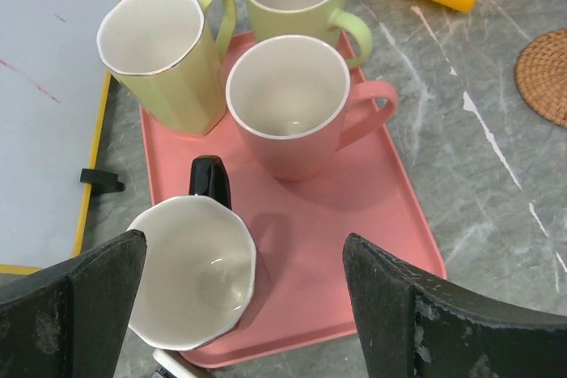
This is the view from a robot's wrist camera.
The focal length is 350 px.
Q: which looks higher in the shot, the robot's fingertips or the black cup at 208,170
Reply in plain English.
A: In the shot, the black cup at 208,170 appears higher than the robot's fingertips.
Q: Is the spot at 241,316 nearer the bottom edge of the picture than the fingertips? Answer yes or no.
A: Yes.
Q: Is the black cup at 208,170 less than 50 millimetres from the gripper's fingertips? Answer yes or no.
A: No
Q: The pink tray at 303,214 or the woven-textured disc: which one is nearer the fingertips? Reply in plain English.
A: Nearer: the pink tray
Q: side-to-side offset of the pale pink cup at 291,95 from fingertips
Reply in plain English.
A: Around 33 millimetres right.
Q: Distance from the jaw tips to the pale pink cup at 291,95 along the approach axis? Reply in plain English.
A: Close to 164 millimetres.
